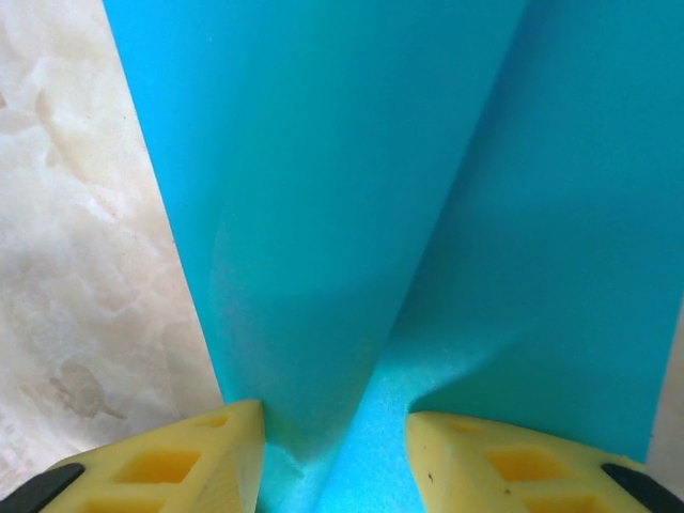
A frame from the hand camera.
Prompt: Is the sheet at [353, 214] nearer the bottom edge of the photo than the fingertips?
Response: no

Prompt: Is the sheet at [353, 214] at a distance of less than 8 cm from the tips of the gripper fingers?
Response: yes

